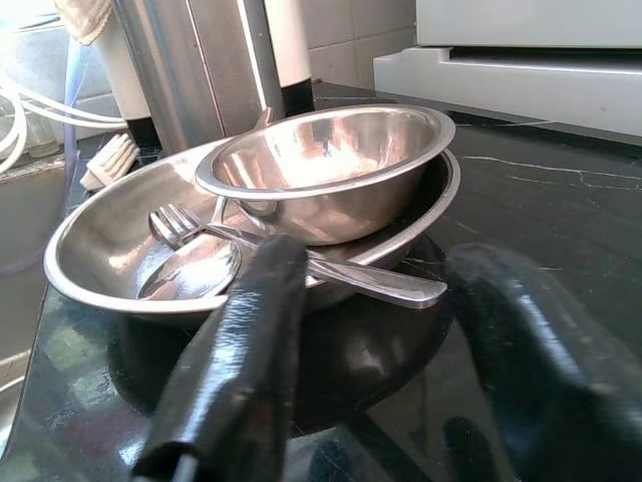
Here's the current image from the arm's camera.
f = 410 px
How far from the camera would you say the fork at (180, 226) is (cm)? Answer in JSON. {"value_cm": 22.2}
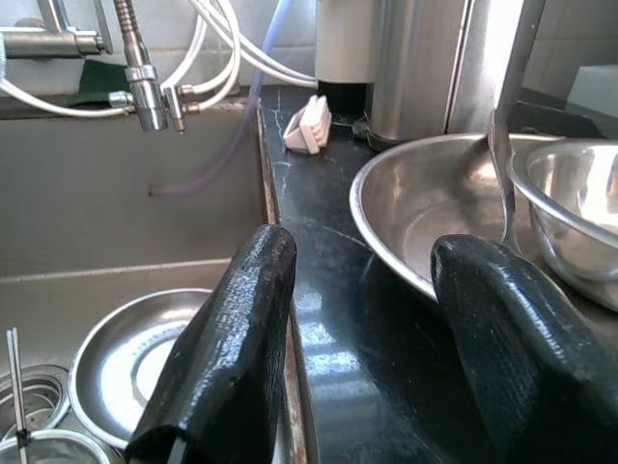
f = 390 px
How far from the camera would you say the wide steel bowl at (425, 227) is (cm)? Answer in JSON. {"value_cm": 20.4}
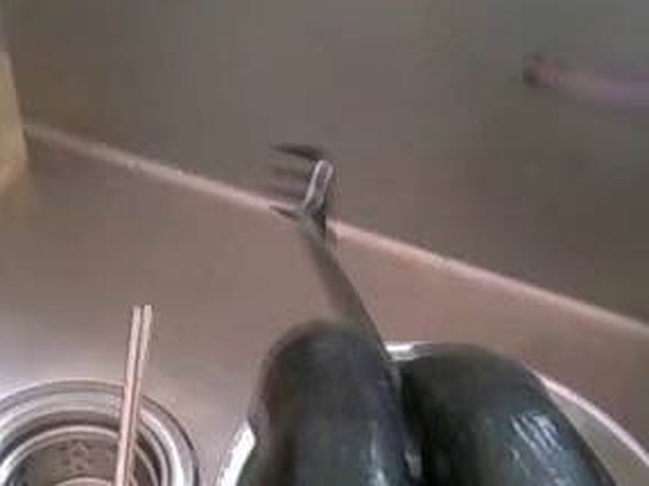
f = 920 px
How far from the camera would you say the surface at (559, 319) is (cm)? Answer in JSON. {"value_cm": 46.6}
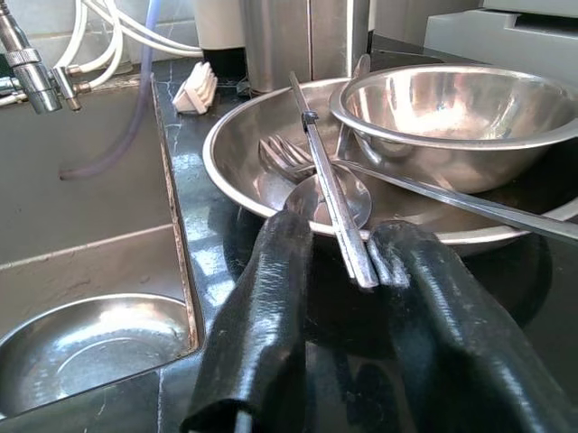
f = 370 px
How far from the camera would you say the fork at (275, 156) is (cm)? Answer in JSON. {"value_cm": 22.6}
